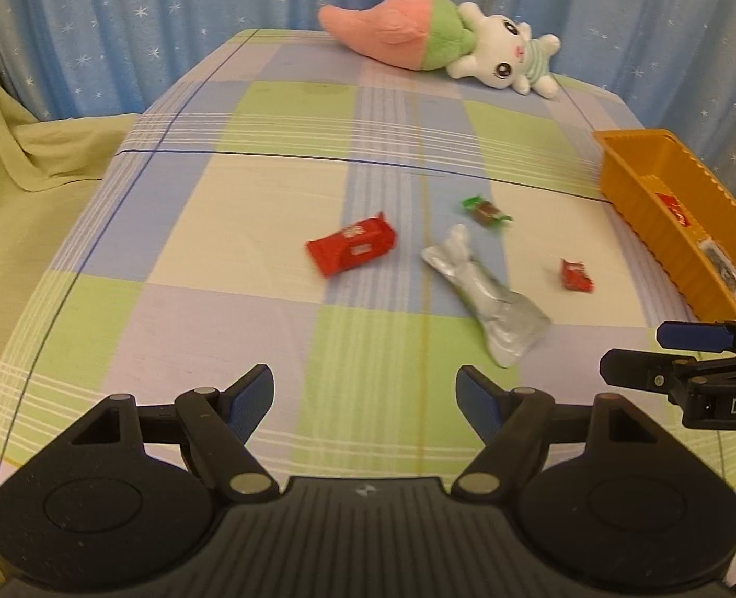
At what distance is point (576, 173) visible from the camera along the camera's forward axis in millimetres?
414

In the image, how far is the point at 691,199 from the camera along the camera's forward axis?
0.39 metres

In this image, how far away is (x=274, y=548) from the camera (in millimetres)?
47

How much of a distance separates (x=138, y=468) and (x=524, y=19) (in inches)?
36.23

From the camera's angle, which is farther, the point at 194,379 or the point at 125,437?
the point at 194,379

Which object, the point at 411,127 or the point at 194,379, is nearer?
the point at 194,379

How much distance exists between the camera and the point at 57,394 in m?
0.22

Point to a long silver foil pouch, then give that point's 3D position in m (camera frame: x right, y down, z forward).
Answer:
[485,293], at (0.086, -0.004, 0.277)

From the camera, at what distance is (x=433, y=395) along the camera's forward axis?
0.829 ft

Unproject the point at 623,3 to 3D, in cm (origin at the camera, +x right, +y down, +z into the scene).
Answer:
(51.9, -58.0, 48.1)

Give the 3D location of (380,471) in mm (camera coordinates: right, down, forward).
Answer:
(8, 105, 222)

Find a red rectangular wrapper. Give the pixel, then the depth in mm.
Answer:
[352, 249], 288 mm

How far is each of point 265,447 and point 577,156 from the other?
488 mm

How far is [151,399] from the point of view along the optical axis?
229 millimetres

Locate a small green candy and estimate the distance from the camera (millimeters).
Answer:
[485, 208], 342 millimeters

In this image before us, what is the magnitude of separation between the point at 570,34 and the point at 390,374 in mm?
790

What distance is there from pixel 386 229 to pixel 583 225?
0.23 metres

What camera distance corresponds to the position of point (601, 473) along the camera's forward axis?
5.8 cm

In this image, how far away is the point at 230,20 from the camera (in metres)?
0.64

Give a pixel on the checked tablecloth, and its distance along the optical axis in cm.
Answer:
(250, 207), 33.4 cm

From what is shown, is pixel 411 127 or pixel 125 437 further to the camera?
pixel 411 127
